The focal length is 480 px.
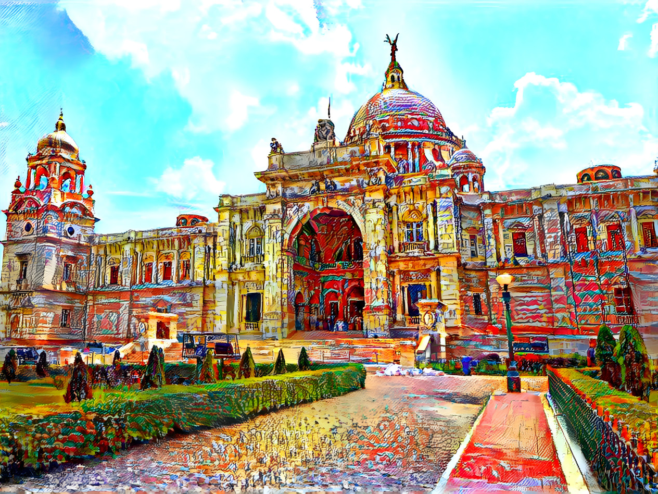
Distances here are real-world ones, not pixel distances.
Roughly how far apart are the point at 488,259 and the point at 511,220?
307 centimetres

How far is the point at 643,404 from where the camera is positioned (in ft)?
15.0

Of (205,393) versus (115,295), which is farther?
(115,295)

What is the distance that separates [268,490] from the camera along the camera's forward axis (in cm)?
506

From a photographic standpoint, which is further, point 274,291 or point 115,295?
point 115,295

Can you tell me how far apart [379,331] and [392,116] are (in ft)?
69.6

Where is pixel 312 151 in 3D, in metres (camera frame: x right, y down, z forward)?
(-1.09, -6.35, 31.98)

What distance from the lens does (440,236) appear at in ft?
99.0

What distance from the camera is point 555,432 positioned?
7.36 m

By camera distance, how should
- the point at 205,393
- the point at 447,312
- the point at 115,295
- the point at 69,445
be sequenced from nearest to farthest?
the point at 69,445 < the point at 205,393 < the point at 447,312 < the point at 115,295

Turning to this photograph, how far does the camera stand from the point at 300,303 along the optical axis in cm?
3262

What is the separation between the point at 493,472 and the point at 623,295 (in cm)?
2799

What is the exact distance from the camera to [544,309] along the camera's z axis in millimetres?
29664

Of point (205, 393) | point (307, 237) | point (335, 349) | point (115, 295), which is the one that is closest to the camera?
point (205, 393)

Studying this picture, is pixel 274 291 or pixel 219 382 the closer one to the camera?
pixel 219 382

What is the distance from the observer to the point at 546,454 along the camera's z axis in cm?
604

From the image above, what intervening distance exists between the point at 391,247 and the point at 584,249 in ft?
39.2

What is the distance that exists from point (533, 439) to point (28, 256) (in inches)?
1599

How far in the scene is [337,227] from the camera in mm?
34063

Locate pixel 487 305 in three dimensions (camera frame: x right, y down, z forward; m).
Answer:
(10.17, 3.72, 30.88)

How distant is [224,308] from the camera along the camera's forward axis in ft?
110

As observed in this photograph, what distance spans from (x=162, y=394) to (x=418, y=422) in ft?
15.1

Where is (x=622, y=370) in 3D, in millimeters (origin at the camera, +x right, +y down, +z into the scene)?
(3938, 1649, 6451)
